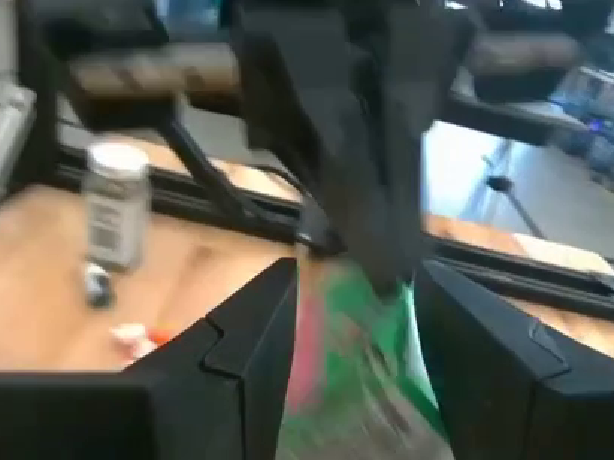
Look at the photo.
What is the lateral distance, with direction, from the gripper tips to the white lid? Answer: Left: 18.7 cm
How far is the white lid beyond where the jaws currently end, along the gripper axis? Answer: 30.6 cm
